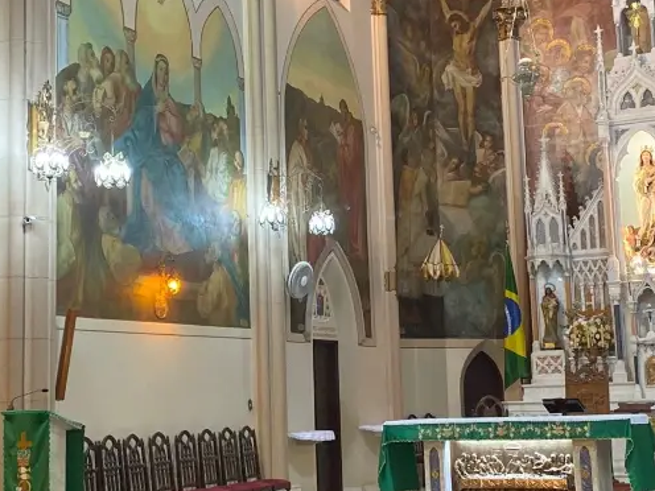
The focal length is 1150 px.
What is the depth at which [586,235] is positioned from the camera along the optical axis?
19.5m

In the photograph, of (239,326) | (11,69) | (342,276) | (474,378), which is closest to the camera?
(11,69)

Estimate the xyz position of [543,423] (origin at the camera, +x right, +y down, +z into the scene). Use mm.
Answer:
(2109, 1733, 11241)

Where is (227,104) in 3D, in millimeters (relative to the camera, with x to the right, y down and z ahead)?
(-1296, -1831, 14978)

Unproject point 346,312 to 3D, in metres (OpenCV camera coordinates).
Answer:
(0.30, 1.02, 17.71)

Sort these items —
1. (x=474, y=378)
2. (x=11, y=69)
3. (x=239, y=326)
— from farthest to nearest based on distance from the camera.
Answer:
(x=474, y=378), (x=239, y=326), (x=11, y=69)

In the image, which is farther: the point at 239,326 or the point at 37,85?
the point at 239,326

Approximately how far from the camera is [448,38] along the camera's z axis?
20790 mm

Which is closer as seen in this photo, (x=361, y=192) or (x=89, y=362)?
(x=89, y=362)

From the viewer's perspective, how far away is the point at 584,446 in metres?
11.3

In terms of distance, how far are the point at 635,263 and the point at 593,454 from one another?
816 centimetres

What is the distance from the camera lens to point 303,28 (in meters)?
17.0

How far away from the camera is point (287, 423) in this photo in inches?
594

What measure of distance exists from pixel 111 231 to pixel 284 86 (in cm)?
466

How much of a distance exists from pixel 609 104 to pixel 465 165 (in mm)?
2806

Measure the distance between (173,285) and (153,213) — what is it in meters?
0.91

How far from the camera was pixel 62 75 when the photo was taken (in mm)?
11917

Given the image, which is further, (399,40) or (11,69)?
(399,40)

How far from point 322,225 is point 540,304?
15.9 feet

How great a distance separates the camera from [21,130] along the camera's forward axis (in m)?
10.9

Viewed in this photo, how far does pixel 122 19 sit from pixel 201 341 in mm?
3933

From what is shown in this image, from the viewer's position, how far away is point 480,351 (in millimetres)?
20541

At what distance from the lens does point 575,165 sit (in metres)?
20.6
